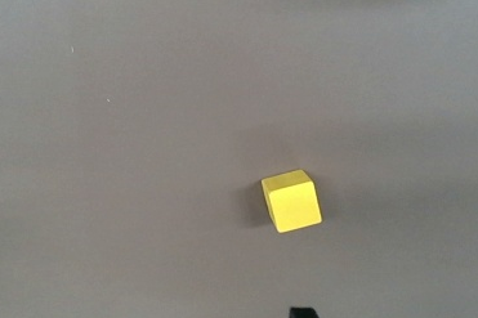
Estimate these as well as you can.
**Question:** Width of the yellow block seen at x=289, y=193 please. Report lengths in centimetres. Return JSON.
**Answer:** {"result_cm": 5.1}

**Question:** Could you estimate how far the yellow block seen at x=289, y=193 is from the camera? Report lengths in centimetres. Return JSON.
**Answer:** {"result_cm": 52.5}

